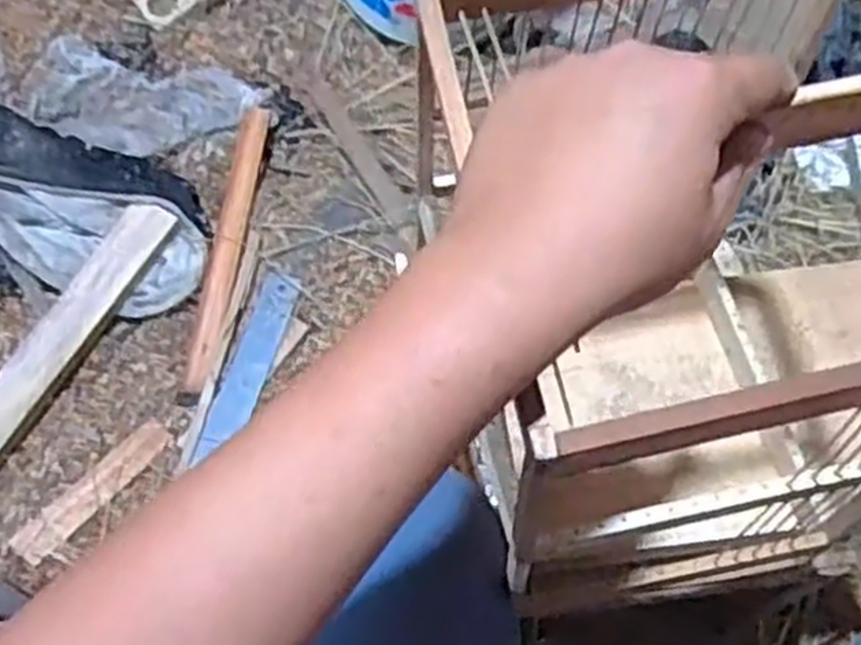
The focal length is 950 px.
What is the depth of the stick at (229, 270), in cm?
99.6
